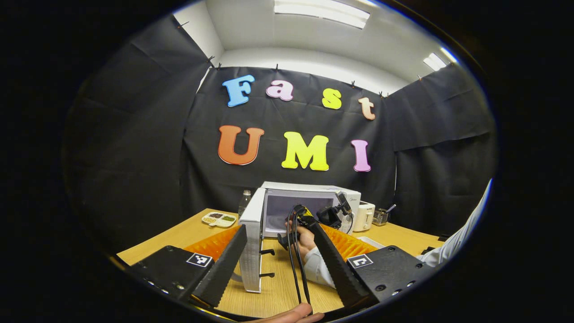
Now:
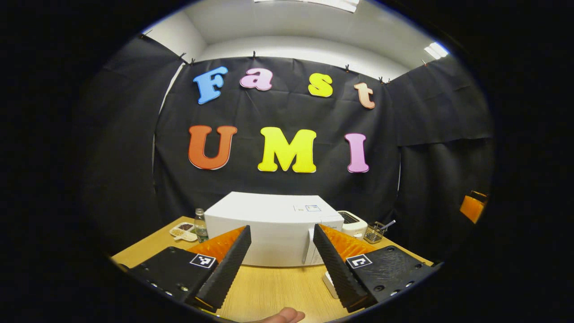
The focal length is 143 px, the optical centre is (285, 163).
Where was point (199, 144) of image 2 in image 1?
[229, 142]
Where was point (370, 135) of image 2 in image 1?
[371, 141]
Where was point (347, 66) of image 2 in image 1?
[353, 82]
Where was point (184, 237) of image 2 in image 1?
[218, 224]
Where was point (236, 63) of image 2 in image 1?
[261, 73]
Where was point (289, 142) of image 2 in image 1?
[307, 145]
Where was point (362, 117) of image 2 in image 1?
[365, 127]
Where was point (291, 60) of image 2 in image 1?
[308, 75]
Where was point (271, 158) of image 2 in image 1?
[293, 157]
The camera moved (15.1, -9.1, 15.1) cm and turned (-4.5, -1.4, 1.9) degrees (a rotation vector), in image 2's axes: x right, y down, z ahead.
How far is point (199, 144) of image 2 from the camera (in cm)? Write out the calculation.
Same point in image 1: (229, 142)
Lens distortion: too large to triangulate
Depth by eye ≈ 72.9 cm
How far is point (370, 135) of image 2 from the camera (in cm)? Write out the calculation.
Same point in image 1: (371, 141)
Lens distortion: too large to triangulate
Depth by eye ≈ 84.7 cm
